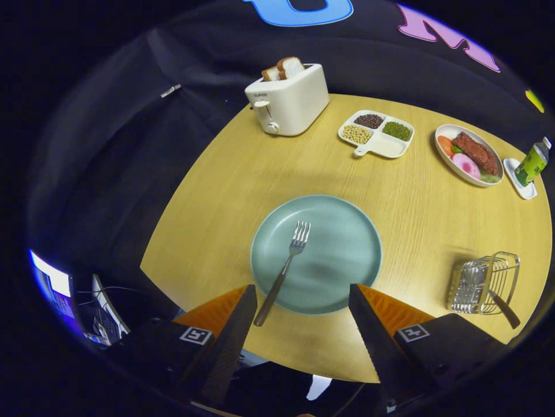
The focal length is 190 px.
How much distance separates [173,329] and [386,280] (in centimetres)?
28.0

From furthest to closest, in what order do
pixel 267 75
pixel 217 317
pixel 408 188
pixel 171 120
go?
pixel 171 120 → pixel 267 75 → pixel 408 188 → pixel 217 317

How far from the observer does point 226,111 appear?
0.83 m

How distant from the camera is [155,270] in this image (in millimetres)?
387

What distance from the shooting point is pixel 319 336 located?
0.737ft

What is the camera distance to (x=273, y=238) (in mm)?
317

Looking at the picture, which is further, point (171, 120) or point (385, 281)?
point (171, 120)

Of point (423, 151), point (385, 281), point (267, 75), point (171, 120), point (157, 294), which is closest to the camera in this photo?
point (385, 281)

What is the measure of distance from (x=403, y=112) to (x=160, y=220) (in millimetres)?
783

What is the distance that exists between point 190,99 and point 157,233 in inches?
28.75

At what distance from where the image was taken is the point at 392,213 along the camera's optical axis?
27.9 centimetres

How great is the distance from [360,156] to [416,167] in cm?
12.5

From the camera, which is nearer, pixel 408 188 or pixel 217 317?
pixel 217 317

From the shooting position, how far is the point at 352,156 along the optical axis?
36.5 cm

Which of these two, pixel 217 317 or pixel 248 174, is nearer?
pixel 217 317

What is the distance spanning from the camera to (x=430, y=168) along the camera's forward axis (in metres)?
0.29

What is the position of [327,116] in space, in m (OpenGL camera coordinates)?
(0.131, 0.301, -0.466)

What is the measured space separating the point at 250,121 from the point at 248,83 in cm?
31.0

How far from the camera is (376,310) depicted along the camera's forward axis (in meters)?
0.09

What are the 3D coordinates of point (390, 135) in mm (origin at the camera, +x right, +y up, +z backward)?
(245, 193, -341)

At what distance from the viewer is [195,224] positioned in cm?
40.5

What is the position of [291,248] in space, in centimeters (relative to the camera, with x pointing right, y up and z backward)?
(2.1, -7.5, -30.1)

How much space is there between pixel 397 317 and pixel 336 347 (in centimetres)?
22.2
